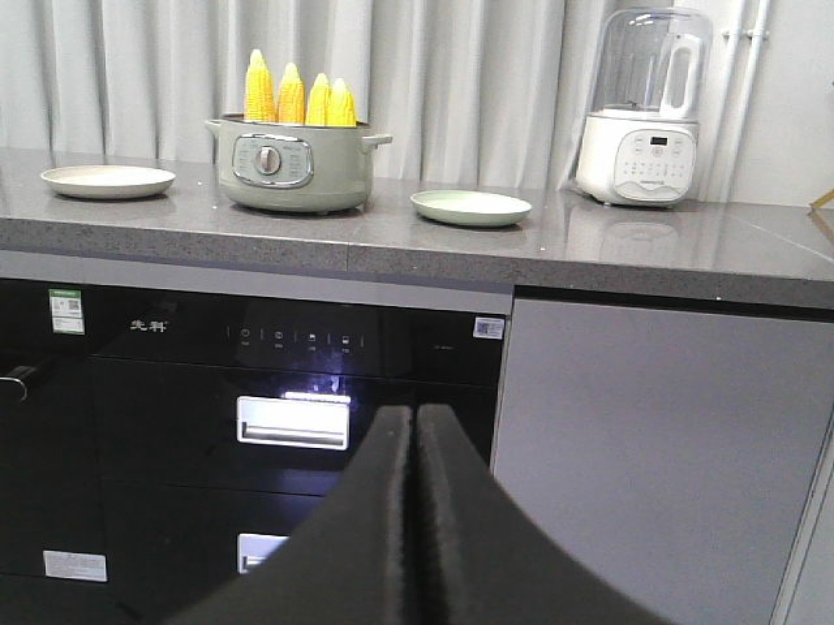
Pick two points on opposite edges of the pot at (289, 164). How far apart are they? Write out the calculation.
Physical size ≈ 23.7 cm
Edge pixels: (218, 160), (371, 170)
Apparent size = √((371 - 218)² + (170 - 160)²) = 153 px
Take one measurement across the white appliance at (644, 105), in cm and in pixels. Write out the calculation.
Physical size ≈ 22.3 cm
Edge pixels: (592, 98), (696, 113)
Apparent size = √((696 - 592)² + (113 - 98)²) = 105 px
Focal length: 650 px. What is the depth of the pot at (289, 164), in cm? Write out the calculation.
Distance from the camera = focal length · physical size / apparent size = 650 · 23.7 / 153 = 100.7 cm
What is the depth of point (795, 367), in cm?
90.1
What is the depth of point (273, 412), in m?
0.97
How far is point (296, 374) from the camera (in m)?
0.94
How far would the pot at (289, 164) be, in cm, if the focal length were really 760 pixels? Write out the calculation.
Distance from the camera = focal length · physical size / apparent size = 760 · 23.7 / 153 = 117.7 cm
